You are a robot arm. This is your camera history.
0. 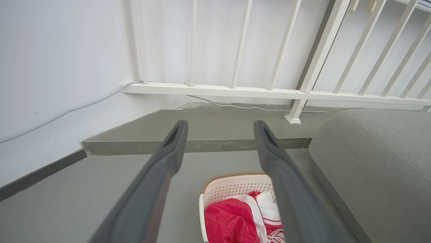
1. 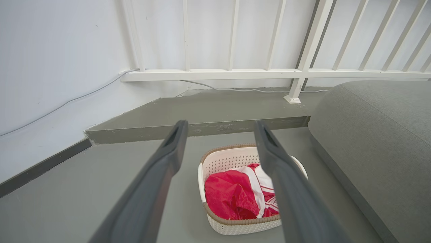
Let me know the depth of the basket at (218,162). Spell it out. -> five hundred forty-two millimetres
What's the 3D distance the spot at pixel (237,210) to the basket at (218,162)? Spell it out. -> one hundred fifty millimetres
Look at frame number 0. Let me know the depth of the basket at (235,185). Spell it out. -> five hundred thirty-three millimetres
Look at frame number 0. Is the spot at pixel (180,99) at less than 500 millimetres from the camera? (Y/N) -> N
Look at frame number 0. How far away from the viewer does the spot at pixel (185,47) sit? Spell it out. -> eight hundred thirty-eight millimetres
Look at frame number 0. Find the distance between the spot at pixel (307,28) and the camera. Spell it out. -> nine hundred one millimetres
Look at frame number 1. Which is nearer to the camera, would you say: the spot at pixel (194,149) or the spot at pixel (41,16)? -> the spot at pixel (41,16)
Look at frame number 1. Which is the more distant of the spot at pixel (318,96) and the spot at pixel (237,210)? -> the spot at pixel (318,96)
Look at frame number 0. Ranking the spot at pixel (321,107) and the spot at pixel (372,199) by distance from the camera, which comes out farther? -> the spot at pixel (321,107)
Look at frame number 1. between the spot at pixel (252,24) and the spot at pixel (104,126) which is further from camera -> the spot at pixel (252,24)
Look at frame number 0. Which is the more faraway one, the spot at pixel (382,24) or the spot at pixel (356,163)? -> the spot at pixel (382,24)
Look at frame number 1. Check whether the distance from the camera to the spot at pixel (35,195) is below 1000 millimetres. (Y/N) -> Y
